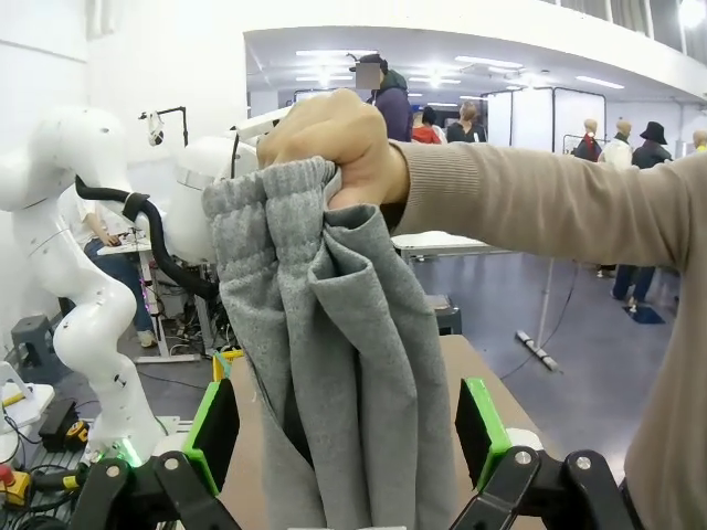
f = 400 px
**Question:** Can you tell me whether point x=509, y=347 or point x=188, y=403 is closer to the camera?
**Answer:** Weighing point x=509, y=347 against point x=188, y=403 for camera distance, the nearer is point x=188, y=403.

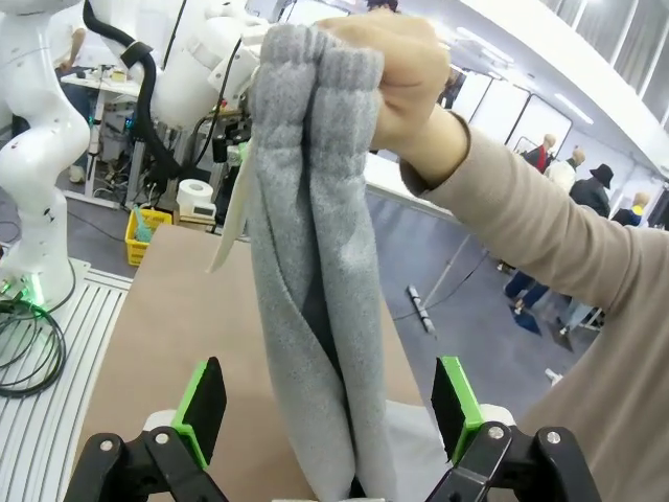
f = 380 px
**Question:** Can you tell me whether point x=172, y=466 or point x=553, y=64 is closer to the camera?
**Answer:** Weighing point x=172, y=466 against point x=553, y=64 for camera distance, the nearer is point x=172, y=466.

